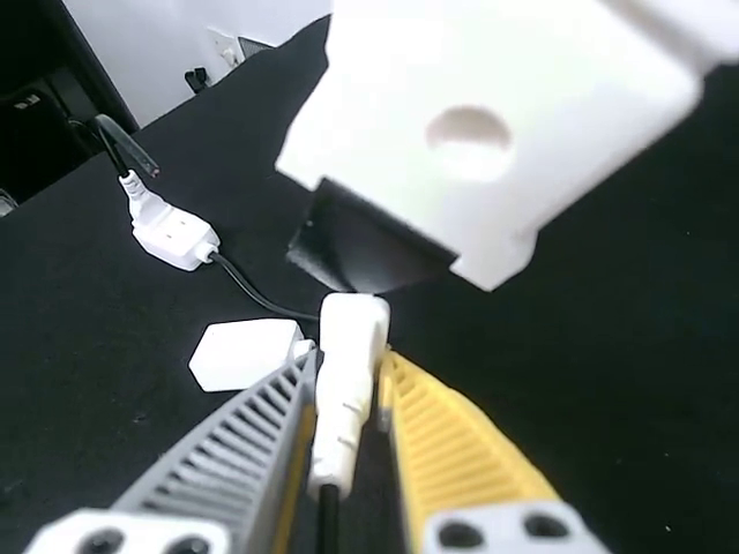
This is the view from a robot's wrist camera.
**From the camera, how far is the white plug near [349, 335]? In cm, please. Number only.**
12.2

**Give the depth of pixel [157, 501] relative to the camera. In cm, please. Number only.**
7.9

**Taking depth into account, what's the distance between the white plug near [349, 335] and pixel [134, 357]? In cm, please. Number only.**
25.5

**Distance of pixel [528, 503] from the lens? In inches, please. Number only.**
3.0

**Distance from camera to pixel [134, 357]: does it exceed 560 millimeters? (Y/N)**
N.

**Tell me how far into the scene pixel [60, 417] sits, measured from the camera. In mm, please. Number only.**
312

